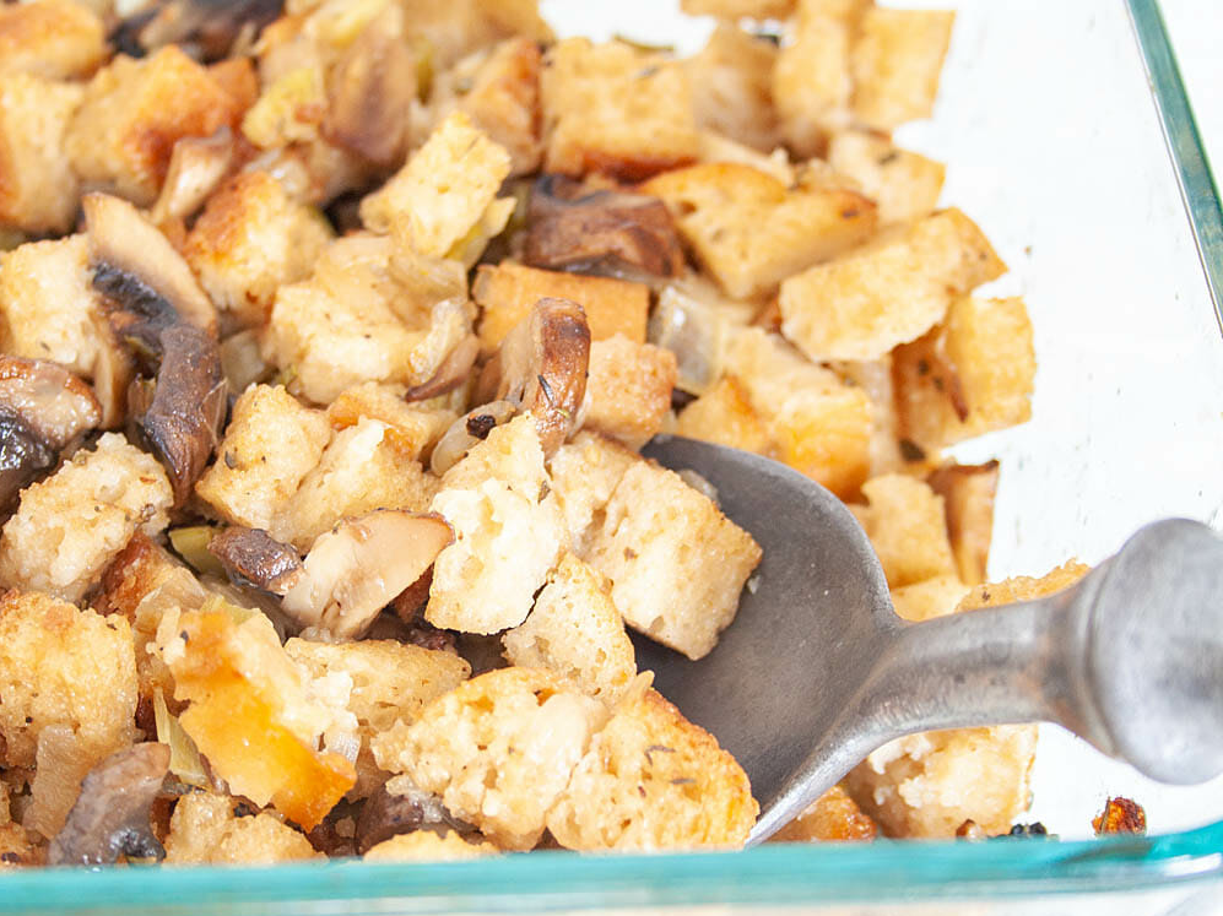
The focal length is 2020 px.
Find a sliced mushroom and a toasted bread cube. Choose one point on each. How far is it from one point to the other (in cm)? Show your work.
Sliced mushroom: pixel (6, 426), depth ≈ 24.4 cm
Toasted bread cube: pixel (759, 222), depth ≈ 27.9 cm
Offset in the image plane ≈ 10.0 cm
Depth offset = 27.9 - 24.4 = 3.5 cm
Distance = √(offset in the image plane² + depth offset²) = √(10.0² + 3.5²) = 10.6 cm
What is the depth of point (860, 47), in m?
0.30
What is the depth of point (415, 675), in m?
0.23
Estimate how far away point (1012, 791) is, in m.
0.24
